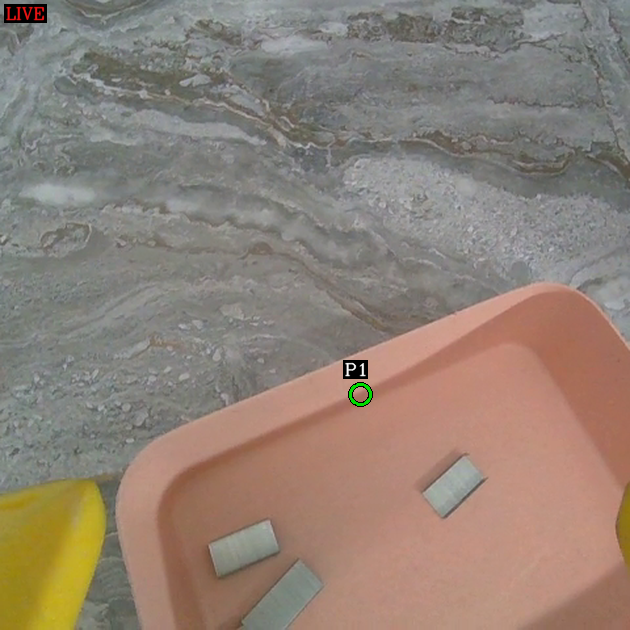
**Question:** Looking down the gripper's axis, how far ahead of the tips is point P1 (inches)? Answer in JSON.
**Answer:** {"answer_in": 4.1}

